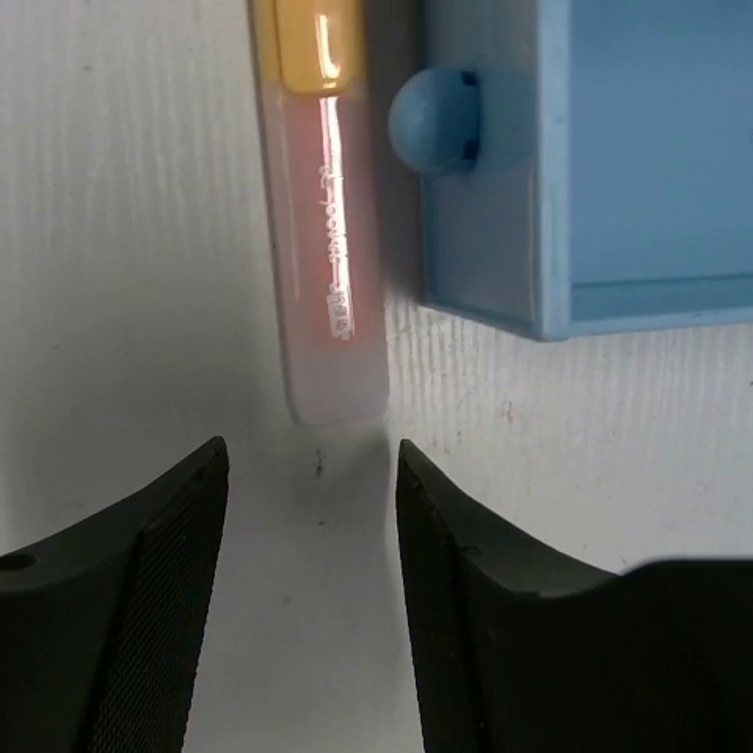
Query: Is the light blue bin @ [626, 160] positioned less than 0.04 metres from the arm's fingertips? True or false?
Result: False
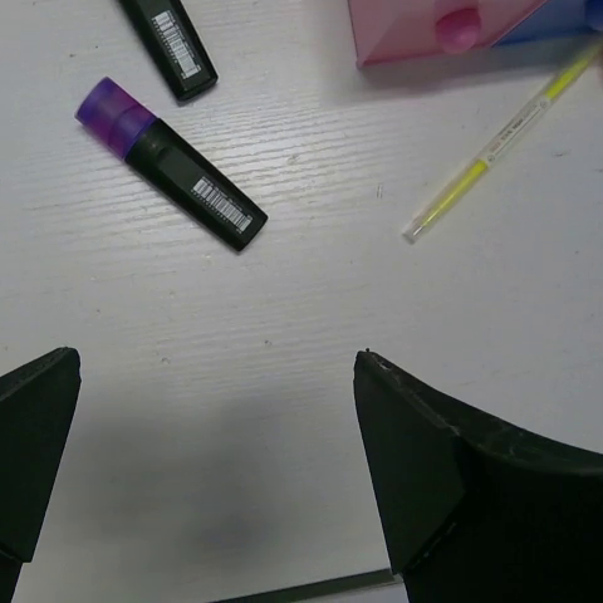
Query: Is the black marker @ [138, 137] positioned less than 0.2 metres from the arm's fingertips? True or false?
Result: True
